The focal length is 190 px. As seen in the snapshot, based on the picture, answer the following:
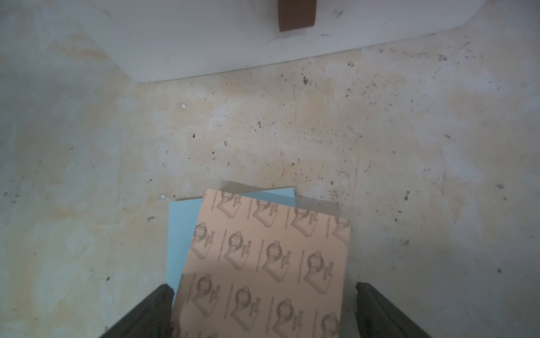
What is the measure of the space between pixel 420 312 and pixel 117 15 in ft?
0.679

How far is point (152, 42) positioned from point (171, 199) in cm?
9.1

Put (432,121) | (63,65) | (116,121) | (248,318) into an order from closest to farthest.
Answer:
(248,318)
(432,121)
(116,121)
(63,65)

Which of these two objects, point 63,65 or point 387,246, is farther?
point 63,65

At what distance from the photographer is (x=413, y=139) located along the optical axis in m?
0.112

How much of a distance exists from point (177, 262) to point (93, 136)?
0.110m

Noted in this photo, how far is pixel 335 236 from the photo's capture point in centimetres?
10.1

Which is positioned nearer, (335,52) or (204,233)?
(204,233)

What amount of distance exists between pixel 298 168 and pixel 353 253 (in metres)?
0.052

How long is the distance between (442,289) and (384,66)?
125mm

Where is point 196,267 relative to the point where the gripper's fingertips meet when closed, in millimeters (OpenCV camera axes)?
(-38, -6, 7)

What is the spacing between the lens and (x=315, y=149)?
11.7 centimetres

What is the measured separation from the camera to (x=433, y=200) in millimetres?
102

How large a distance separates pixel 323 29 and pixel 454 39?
0.298 ft

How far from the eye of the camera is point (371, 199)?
106 mm

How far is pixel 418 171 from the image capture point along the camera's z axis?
0.107 meters

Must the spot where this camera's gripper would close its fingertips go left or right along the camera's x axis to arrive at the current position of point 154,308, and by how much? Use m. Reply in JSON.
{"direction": "left", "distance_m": 0.046}

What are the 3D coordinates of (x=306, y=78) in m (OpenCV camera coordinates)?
(0.028, -0.064, 0.131)

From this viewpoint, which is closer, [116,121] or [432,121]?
[432,121]

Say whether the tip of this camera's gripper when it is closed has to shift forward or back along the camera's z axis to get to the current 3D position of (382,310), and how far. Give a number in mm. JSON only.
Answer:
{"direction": "back", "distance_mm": 21}

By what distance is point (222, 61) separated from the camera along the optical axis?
133 mm

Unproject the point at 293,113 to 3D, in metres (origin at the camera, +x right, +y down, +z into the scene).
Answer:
(0.018, -0.039, 0.125)

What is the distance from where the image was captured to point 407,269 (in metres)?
0.095

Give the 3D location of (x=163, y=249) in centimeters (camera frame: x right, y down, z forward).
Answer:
(-6.1, 4.0, 11.2)

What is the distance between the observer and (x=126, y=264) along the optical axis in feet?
0.366

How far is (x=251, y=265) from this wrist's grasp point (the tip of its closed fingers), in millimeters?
12

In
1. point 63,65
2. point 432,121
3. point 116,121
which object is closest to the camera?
point 432,121
